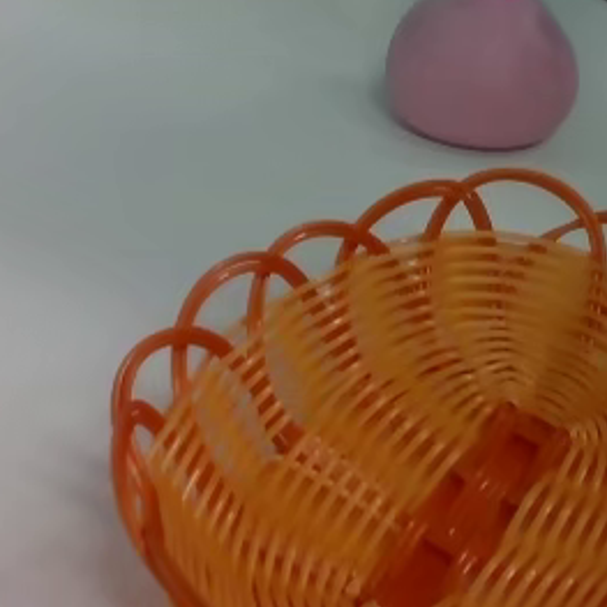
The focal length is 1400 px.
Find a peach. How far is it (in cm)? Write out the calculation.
Pixel: (483, 65)
Edge pixels: (386, 63), (575, 63)
Size in pixels = 575 - 386 = 189 px
True size ≈ 6.0 cm
Distance = focal length * true size / size in pixels = 1400 * 6.0 / 189 = 44.4 cm
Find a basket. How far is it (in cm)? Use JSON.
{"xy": [347, 437], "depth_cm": 29.3}
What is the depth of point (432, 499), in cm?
28.9
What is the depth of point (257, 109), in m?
0.450
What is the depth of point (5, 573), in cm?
26.7
